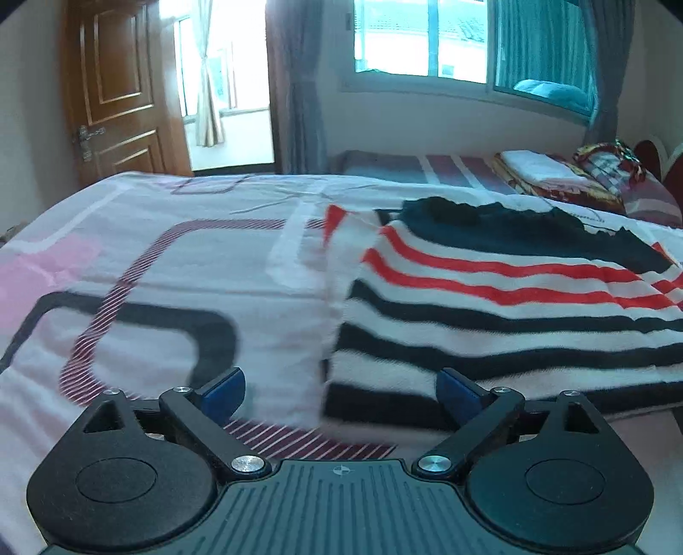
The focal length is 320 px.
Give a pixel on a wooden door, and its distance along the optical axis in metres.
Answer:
[115, 98], 1.175 metres

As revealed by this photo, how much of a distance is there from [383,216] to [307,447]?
0.247m

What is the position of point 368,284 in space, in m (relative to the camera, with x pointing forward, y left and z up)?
(0.194, -0.015, 0.006)

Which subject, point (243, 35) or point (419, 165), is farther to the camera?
point (243, 35)

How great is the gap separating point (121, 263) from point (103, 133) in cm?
163.3

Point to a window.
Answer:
(427, 38)

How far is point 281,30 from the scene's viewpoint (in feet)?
3.984

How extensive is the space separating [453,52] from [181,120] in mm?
1887

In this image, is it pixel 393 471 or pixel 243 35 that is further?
pixel 243 35

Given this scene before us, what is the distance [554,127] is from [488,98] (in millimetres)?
477

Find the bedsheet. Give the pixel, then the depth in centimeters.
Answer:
(141,273), 26.3 centimeters

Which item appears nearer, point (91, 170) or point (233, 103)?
point (91, 170)

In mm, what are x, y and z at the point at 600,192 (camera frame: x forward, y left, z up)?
(1021, -1142, 453)

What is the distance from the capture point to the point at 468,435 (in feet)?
0.237

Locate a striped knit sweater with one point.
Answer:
(490, 308)

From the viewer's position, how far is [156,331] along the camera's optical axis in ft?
0.670

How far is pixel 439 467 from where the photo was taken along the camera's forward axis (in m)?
0.060

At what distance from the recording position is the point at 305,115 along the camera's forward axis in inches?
59.60

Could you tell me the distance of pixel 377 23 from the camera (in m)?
1.346

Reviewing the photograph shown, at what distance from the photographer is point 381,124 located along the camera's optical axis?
161.6 cm

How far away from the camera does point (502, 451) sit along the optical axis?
61mm
